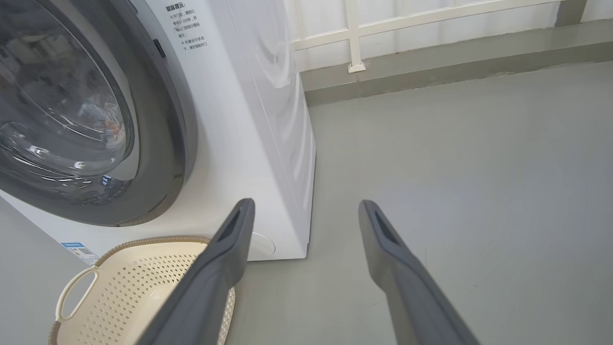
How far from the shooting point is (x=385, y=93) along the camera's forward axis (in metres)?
0.968

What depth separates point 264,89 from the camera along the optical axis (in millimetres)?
375

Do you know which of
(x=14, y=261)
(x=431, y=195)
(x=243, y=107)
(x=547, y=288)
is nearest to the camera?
(x=243, y=107)

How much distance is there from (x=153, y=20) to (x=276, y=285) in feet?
1.479

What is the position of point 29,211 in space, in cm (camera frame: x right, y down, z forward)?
(-55.8, 8.0, 49.4)

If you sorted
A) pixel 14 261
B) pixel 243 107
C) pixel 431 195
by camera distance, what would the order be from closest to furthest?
pixel 243 107, pixel 431 195, pixel 14 261

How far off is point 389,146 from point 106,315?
73.9 cm

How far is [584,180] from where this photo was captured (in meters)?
0.493

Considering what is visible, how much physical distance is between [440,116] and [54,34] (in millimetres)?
853

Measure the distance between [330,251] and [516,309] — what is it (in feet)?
0.960

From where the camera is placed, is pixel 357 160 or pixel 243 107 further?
pixel 357 160

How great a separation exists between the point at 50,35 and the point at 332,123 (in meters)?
0.729

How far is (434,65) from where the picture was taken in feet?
3.032

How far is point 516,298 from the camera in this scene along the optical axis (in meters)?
0.379

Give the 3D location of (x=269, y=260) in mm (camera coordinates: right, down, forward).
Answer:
(-75, 180, 541)

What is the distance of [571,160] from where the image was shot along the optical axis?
537 mm

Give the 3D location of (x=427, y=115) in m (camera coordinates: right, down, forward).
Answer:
(0.368, -0.173, 0.801)

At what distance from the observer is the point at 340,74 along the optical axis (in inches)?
40.00

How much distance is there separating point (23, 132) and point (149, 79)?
13.22 inches

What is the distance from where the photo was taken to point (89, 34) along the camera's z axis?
24.1 cm

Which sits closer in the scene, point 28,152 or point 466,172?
point 28,152

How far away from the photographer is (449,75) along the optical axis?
915 millimetres
